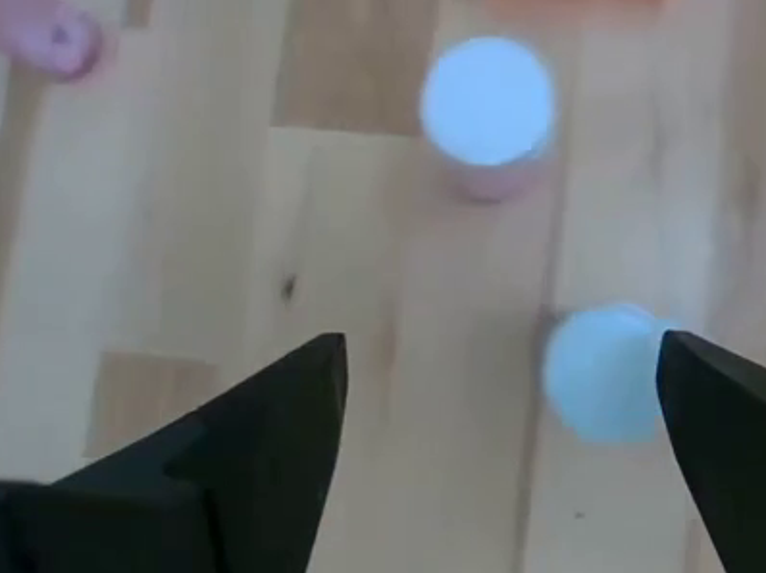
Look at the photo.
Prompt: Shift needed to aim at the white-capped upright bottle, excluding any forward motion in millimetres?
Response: left by 3, up by 40

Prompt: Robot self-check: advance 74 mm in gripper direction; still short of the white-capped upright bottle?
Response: No

